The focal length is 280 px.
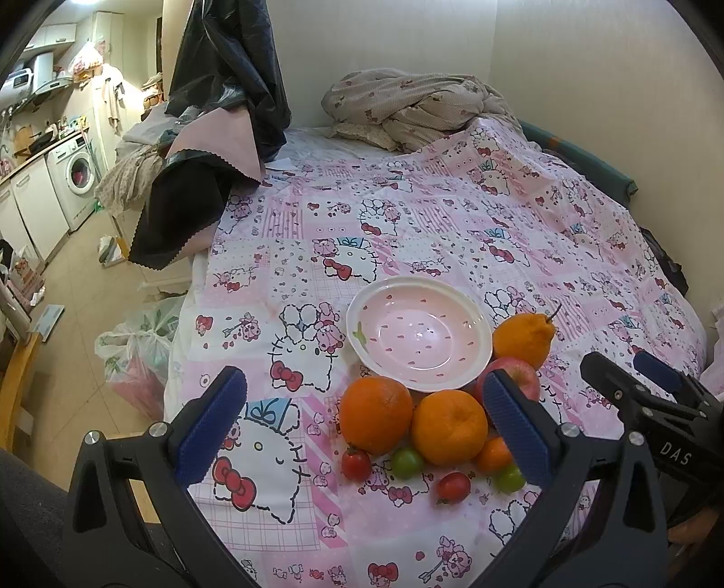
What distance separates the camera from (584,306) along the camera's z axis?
0.408 meters

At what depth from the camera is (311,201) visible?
0.602m

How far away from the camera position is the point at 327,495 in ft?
0.684

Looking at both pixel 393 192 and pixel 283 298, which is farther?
pixel 393 192

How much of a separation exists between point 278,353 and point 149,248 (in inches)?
14.78

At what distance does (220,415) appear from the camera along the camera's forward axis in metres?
0.083

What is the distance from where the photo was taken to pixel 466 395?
0.837 ft

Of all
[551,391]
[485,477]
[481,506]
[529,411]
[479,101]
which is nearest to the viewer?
[529,411]

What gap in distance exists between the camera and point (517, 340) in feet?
0.985

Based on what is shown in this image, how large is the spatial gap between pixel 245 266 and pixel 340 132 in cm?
96.7

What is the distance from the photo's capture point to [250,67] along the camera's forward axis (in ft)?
1.882

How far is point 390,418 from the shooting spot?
229mm

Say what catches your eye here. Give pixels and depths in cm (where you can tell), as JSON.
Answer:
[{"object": "empty pink strawberry-print bowl", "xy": [419, 339], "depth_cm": 37.0}, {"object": "red apple", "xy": [521, 376], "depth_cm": 25.7}, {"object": "washing machine", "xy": [77, 177]}, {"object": "pink cartoon bedspread", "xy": [453, 235], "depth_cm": 55.6}, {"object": "crumpled beige blanket", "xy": [407, 104], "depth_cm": 92.1}]

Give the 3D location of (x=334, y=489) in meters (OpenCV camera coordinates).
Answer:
(-0.028, 0.189, 0.214)

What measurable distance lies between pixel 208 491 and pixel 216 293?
0.289 meters

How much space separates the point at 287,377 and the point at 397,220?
1.369 feet

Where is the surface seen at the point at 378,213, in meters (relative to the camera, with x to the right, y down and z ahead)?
(0.032, -0.171, 0.606)

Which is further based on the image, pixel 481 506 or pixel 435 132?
pixel 435 132
